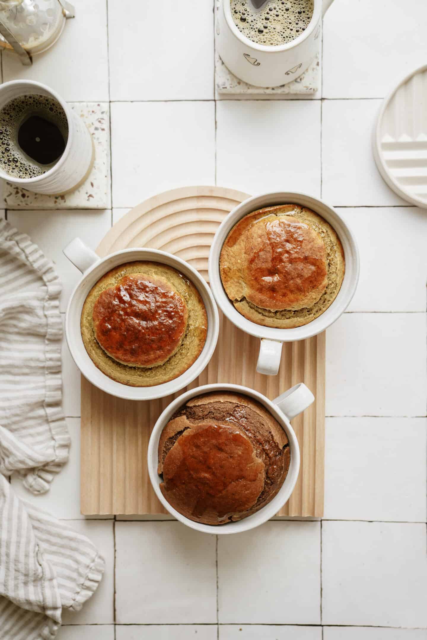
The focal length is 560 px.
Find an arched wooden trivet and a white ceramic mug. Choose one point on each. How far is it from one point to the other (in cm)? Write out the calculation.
Arched wooden trivet: at (229, 363), depth: about 51.7 cm
White ceramic mug: at (297, 332), depth: about 47.5 cm
Difference in the image plane: about 6.3 cm
Depth difference = 51.7 - 47.5 = 4.2 cm
Distance = sqrt(difference in the image plane^2 + depth difference^2) = sqrt(6.3^2 + 4.2^2) = 7.6 cm
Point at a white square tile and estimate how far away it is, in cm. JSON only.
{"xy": [351, 155], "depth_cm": 53.8}
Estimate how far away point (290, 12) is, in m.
0.485
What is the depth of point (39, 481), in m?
0.537
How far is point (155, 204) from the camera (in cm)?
52.0
